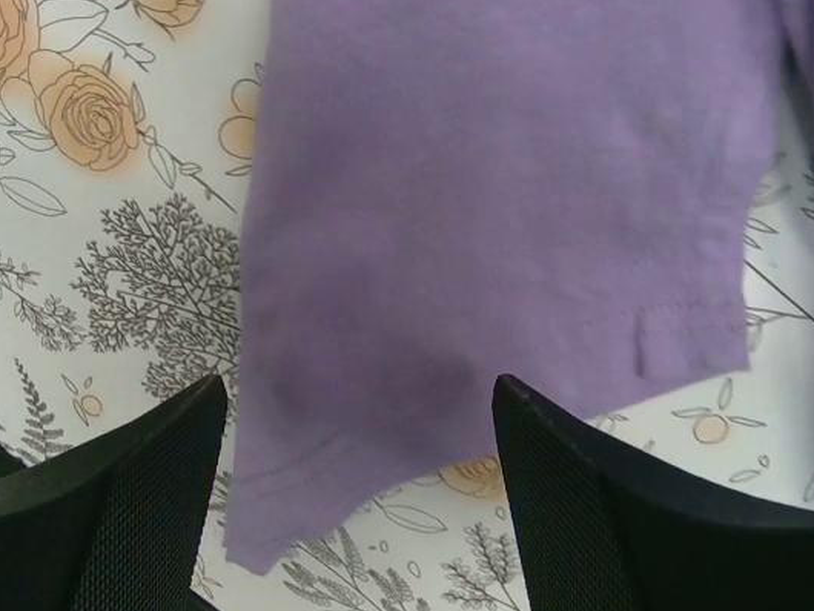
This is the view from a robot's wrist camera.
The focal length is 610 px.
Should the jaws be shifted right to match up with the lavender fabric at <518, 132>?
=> Yes.
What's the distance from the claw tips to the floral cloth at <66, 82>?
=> 0.112 m.
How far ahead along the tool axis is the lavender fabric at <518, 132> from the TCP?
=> 0.047 m.
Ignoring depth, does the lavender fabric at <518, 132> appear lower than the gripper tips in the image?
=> No.
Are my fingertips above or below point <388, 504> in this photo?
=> Above.
